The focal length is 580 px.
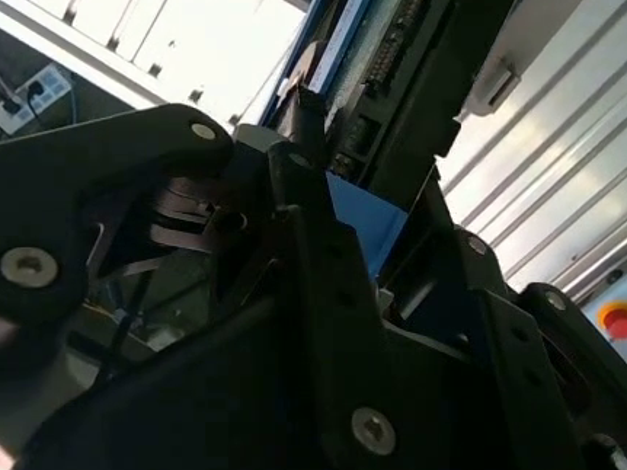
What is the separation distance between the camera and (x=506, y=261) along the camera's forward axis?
0.589m

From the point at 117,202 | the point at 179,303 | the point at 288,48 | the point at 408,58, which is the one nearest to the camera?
the point at 117,202

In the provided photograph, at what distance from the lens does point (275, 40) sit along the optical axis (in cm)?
46.6

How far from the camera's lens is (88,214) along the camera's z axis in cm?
8.9

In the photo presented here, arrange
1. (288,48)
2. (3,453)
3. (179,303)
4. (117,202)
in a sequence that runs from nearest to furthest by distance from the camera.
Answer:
(3,453) → (117,202) → (288,48) → (179,303)

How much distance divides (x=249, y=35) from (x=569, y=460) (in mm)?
439

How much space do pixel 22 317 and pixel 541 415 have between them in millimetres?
71

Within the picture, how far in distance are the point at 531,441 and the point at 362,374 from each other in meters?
0.025

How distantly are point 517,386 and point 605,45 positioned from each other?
17.99 inches

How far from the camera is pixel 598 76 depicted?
47.0 centimetres

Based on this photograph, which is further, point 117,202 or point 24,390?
point 117,202

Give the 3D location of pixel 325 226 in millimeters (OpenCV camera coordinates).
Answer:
(2, -2, 101)

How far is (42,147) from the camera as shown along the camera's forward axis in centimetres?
8.9

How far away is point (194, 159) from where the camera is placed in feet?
0.348

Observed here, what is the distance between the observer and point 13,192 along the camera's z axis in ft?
0.260

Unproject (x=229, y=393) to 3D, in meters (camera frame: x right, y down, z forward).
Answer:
(-0.010, 0.020, 0.074)

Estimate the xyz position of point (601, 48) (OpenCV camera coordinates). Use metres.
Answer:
(0.236, -0.152, 0.455)

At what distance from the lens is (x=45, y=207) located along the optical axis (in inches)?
3.15

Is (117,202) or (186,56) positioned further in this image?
(186,56)

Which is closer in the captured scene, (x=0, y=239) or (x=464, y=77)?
(x=0, y=239)

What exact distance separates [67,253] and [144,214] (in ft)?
0.111

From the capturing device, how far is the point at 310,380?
7.3cm

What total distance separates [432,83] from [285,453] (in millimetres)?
90
